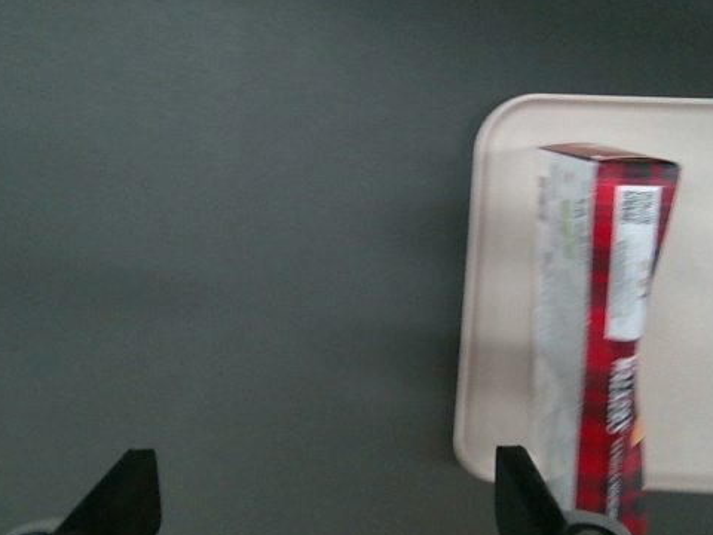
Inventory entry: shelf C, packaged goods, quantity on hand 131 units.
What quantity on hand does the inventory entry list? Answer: The entry lists 131 units on hand.
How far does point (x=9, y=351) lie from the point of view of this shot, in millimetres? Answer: 420 millimeters.
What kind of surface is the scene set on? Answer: The scene is set on a plain, dark grey surface.
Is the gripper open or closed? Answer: It is open.
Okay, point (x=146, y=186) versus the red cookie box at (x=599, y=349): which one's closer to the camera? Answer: The red cookie box at (x=599, y=349).
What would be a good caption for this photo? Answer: A red plaid and white box rests on a pale tray, seen from above by a robot's gripper camera.
